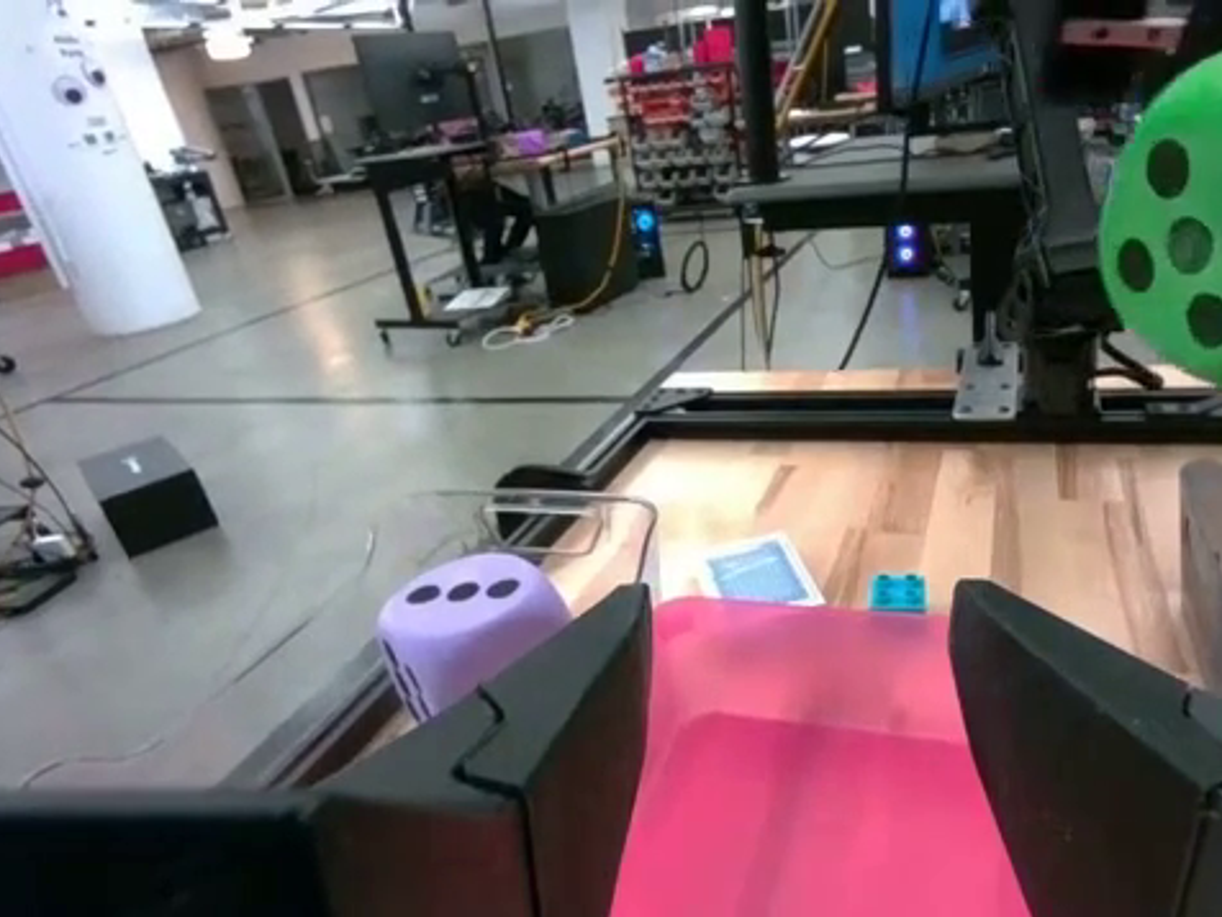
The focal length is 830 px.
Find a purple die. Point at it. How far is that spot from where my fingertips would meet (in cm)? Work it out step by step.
Where the fingertips would meet: pixel (808, 615), depth: about 11.0 cm
Purple die: pixel (481, 607), depth: about 40.6 cm
Forward = object depth - fingertip depth = 40.6 - 11.0 = 29.6 cm
Right of the fingertips: about -13.2 cm
Down from the fingertips: about 4.8 cm
Total distance = sqrt(forward^2 + right^2 + down^2) = sqrt(29.6^2 + (-13.2)^2 + 4.8^2) = 32.8 cm
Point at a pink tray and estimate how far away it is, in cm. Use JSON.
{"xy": [812, 818], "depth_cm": 37.0}
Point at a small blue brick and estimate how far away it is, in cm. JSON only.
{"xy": [897, 589], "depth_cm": 48.4}
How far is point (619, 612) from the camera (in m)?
0.095
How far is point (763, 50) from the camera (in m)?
1.177
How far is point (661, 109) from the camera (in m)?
5.262
